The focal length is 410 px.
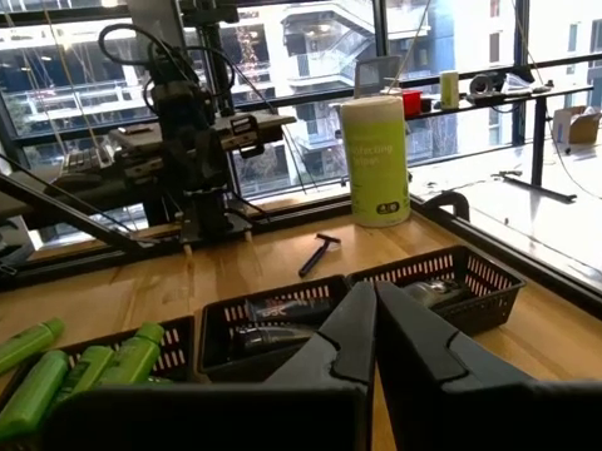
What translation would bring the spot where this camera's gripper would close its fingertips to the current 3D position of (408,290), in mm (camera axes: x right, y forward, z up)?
(91, 310, -49)

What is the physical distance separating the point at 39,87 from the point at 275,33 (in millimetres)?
1821

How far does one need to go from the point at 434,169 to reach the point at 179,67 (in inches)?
138.89

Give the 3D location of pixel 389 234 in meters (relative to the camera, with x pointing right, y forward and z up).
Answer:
(0.147, 0.663, -0.015)

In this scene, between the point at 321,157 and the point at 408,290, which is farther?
the point at 321,157

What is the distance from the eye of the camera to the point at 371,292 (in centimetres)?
9.5

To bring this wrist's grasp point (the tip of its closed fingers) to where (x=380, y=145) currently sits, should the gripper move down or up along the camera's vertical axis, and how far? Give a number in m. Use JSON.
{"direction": "up", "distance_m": 0.146}

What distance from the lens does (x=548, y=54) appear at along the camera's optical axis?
12.696ft

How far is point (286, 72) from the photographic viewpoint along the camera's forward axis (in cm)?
346.3

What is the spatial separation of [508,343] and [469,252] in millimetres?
119

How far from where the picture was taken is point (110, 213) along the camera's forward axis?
1.043 metres

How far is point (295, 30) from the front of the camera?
339.6cm

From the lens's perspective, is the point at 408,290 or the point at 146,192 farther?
the point at 146,192

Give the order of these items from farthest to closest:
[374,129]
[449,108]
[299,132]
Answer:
[299,132], [449,108], [374,129]

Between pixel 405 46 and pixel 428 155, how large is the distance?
1010mm

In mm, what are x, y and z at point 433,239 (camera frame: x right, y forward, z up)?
(208, 622, -22)

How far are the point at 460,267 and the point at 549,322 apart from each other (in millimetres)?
111

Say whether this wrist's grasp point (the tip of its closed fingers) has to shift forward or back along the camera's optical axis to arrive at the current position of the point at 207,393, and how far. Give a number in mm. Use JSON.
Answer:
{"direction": "back", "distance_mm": 72}

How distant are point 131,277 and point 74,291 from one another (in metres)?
0.080

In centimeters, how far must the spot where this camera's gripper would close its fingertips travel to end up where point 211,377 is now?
27.7

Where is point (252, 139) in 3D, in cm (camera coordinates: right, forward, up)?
(-6.4, 56.7, 11.8)

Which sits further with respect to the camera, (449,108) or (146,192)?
(449,108)

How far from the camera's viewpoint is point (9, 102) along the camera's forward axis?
3.193 meters

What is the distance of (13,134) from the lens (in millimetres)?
3253

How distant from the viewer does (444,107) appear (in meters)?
2.389

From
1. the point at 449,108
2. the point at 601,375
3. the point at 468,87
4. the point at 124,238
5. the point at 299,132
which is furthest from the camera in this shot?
the point at 299,132

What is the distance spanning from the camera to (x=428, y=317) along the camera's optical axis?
7.9cm
